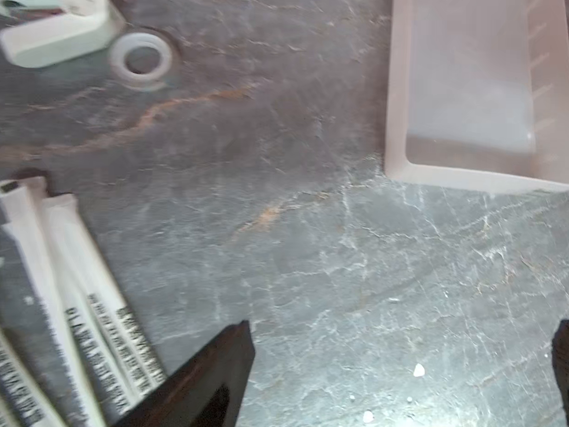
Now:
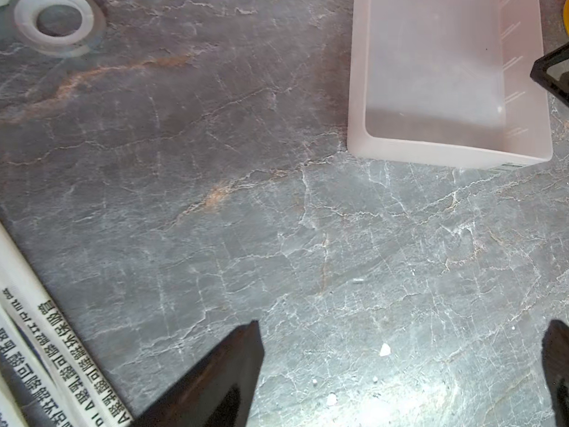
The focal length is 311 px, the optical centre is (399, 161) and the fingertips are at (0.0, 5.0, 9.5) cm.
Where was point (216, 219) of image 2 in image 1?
[266, 236]
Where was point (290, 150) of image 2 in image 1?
[332, 174]
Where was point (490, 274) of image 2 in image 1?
[522, 299]
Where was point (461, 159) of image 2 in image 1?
[493, 185]
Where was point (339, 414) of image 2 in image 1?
out of view
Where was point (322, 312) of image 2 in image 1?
[360, 329]
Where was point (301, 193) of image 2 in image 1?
[342, 214]
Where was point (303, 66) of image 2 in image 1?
[345, 97]
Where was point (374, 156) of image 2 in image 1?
[409, 180]
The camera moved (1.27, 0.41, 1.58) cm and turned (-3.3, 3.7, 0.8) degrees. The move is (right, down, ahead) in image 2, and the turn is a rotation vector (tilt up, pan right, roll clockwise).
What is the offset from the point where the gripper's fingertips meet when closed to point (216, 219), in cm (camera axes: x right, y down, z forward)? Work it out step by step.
Match in image 1: (266, 236)
Lens distortion: small
Without the rotation = (266, 236) rotated by (3.3, -3.7, -0.8) degrees = (244, 221)
Parallax in x = 244 - 216 = 28 px
Pixels from centre = 244 - 399 = -155 px
Depth = (focal length * move right - pixels from centre * move ahead) / parallax = (311 * 1.27 - (-155) * 1.58) / 28 = (394.97 - (-244.9)) / 28 = 639.87 / 28 = 22.9 cm
Right of the camera ~ -13.5 cm
Down from the camera ~ 4.0 cm
Offset = (right, down, depth) - fingertips = (-13.5, 4.0, 22.9) - (0.0, 5.0, 9.5) = (-13.5, -1.0, 13.4) cm
Between the fingers? no
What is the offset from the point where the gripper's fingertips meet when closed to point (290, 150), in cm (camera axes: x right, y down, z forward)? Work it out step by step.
Match in image 1: (332, 174)
Lens distortion: small
Without the rotation = (332, 174) rotated by (3.3, -3.7, -0.8) degrees = (311, 157)
Parallax in x = 311 - 290 = 21 px
Pixels from centre = 311 - 399 = -88 px
Depth = (focal length * move right - pixels from centre * move ahead) / parallax = (311 * 1.27 - (-88) * 1.58) / 21 = (394.97 - (-139.04)) / 21 = 534.01 / 21 = 25.4 cm
Right of the camera = (x - centre x) * depth / focal length = (290 - 399) * 25.4 / 311 = -8.9 cm
Down from the camera = (y - centre y) * depth / focal length = (150 - 161) * 25.4 / 311 = -0.9 cm
Offset = (right, down, depth) - fingertips = (-8.9, -0.9, 25.4) - (0.0, 5.0, 9.5) = (-8.9, -5.9, 15.9) cm
Between the fingers? no
